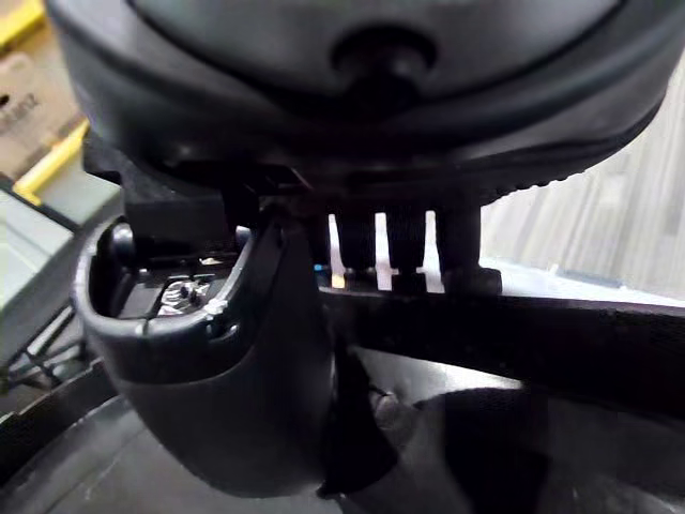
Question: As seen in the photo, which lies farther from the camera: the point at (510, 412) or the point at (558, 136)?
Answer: the point at (510, 412)

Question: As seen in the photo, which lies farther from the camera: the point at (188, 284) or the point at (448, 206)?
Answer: the point at (448, 206)

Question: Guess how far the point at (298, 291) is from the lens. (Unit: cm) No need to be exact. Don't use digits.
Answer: seven centimetres

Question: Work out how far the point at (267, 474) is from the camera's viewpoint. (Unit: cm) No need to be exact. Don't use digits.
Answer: eight centimetres

